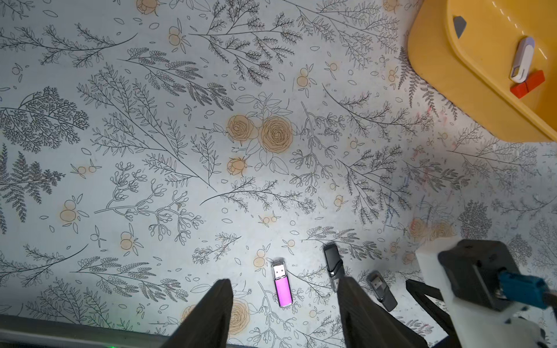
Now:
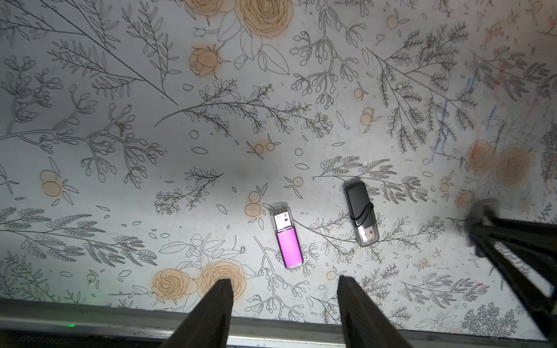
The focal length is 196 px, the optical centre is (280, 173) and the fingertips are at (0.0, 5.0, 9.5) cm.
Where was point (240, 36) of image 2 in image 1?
[259, 152]
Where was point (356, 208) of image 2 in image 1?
[331, 263]
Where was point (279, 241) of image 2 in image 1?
[276, 286]
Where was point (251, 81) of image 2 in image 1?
[264, 178]
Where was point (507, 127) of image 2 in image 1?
[434, 209]
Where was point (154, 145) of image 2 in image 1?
[198, 217]
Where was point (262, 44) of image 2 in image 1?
[272, 157]
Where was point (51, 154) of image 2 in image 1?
[131, 221]
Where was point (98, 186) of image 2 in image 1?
[157, 243]
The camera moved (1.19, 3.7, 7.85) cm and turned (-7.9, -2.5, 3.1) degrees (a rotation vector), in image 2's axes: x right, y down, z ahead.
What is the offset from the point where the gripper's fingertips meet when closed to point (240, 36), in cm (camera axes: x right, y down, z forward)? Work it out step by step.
In image 1: (259, 152)
Lens distortion: small
Corrected for the turn = (259, 152) rotated by (7.9, 2.5, -3.1) degrees = (265, 125)
Parallax in y = 125 - 36 = 89 px
Pixels from centre = 125 - 173 = -48 px
Depth = (focal length * move down - pixels from centre * move ahead) / parallax = (196 * 3.7 - (-48) * 7.85) / 89 = (725.2 - (-376.8)) / 89 = 1102 / 89 = 12.4 cm
Right of the camera: about -2.5 cm
Down from the camera: about -8.2 cm
From the fingertips = (right, down, depth) - fingertips = (-2.5, -8.2, 12.4) - (0.0, 5.0, 9.5) = (-2.5, -13.2, 2.9) cm
Between the fingers? no
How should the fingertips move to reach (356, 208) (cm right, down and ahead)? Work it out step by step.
In image 1: (331, 263)
Lens distortion: small, but non-square pixels can throw off triangulation
Estimated depth: about 16.3 cm
Right of the camera: about 6.4 cm
Down from the camera: about 2.7 cm
From the fingertips = (right, down, depth) - fingertips = (6.4, 2.7, 16.3) - (0.0, 5.0, 9.5) = (6.4, -2.3, 6.8) cm
Between the fingers? no
